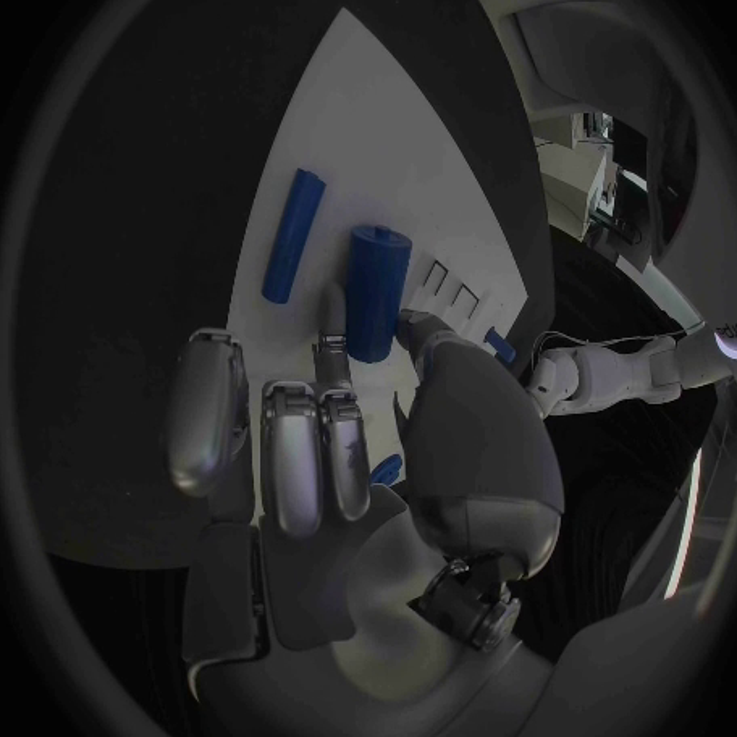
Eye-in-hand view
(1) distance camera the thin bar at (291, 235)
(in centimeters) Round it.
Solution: 8 cm
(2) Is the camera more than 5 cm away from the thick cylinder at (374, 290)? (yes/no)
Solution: yes
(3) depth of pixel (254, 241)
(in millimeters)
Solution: 89 mm
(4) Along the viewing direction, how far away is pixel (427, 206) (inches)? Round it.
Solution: 5 in
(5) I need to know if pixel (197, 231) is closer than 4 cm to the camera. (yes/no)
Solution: no
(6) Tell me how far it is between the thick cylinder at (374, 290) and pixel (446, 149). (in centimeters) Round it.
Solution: 10 cm
